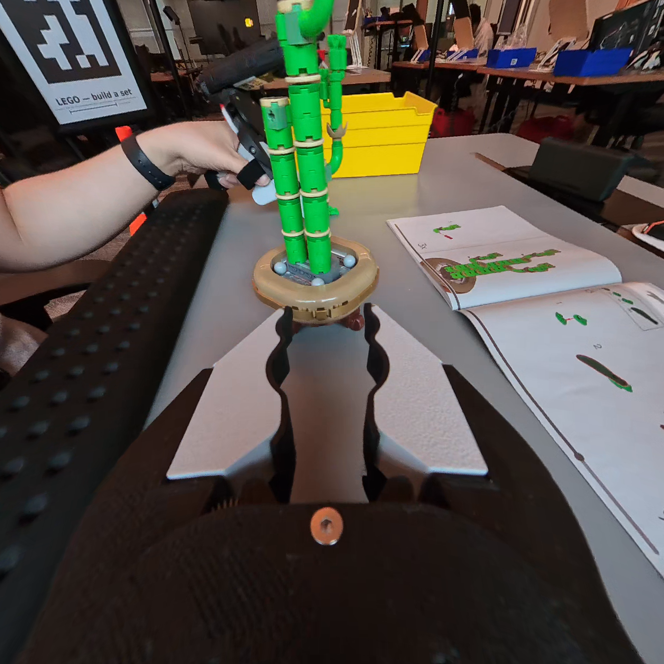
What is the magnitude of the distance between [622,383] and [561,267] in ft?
0.436

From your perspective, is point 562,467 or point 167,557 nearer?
point 167,557

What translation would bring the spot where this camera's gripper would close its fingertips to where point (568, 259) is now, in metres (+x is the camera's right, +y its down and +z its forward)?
(0.246, -0.062, 0.134)

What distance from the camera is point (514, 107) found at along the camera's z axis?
2362 millimetres

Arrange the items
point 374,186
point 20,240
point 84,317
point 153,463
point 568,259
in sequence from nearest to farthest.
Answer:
1. point 153,463
2. point 84,317
3. point 568,259
4. point 20,240
5. point 374,186

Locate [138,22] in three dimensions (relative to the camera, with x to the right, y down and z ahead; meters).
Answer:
(-3.327, -5.324, 4.790)

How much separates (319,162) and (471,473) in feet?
0.545

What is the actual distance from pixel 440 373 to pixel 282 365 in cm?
5.7

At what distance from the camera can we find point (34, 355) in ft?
0.686

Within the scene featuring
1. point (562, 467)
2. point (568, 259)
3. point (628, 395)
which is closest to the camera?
point (562, 467)

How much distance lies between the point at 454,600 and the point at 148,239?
413 millimetres

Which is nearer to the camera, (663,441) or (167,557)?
(167,557)

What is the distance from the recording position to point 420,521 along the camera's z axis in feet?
0.166

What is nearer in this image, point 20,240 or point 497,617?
point 497,617

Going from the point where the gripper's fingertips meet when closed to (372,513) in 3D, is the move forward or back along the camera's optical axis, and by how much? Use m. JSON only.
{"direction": "back", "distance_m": 0.101}

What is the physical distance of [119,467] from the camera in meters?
0.064

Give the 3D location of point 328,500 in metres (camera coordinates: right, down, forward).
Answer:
(-0.002, 0.092, 0.152)

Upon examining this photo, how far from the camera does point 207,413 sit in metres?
0.077

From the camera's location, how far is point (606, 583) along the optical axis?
0.124 metres

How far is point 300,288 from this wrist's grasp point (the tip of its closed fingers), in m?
0.054

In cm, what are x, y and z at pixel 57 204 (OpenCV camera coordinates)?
(-32.3, -15.0, 32.8)

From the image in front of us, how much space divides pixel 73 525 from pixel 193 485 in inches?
5.25

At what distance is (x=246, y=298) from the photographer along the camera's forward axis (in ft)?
0.920

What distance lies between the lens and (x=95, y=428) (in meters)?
0.164

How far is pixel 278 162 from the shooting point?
0.173 metres

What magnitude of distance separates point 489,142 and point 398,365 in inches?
32.20

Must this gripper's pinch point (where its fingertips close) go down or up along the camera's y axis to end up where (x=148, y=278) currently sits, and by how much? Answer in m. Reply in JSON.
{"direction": "up", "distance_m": 0.039}
